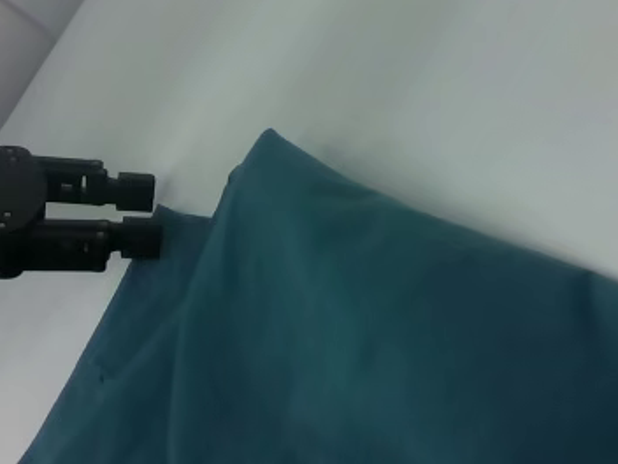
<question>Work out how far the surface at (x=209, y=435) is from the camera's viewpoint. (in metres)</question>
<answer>The camera sees the surface at (x=209, y=435) at a depth of 0.401 metres.</answer>
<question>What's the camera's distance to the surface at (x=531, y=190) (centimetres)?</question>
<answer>Relative to the camera, the surface at (x=531, y=190) sits at a depth of 35.9 centimetres.</answer>
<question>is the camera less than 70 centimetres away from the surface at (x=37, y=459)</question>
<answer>yes</answer>
